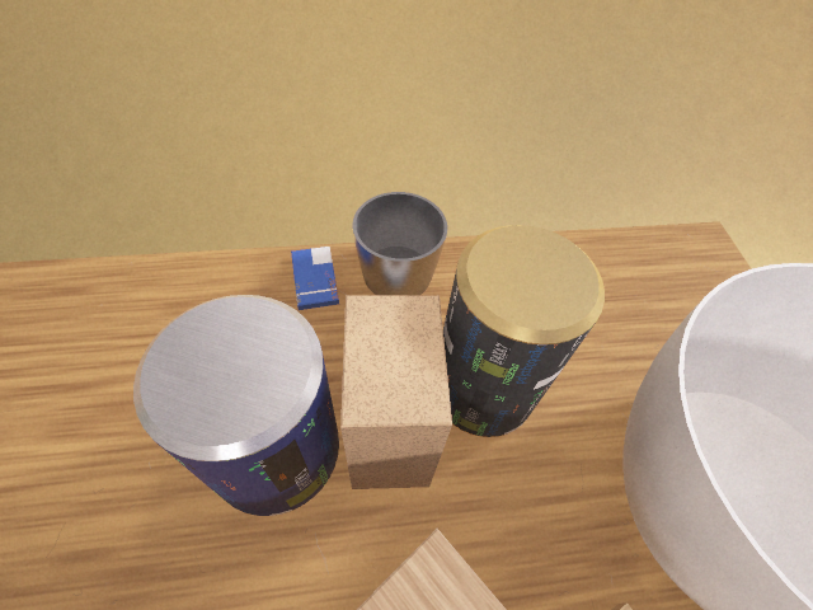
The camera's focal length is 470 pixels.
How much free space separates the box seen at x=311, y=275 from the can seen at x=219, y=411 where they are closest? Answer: 6.2 centimetres
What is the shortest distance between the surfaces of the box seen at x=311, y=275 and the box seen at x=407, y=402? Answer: 6.5 centimetres
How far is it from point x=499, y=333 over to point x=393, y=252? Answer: 18.5 centimetres
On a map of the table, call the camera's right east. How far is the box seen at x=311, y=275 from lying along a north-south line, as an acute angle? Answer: 17 deg
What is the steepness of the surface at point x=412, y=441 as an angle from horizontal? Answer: 90 deg
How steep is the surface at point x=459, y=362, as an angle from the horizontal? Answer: 90 deg
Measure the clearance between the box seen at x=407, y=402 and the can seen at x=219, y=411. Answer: 0.8 centimetres
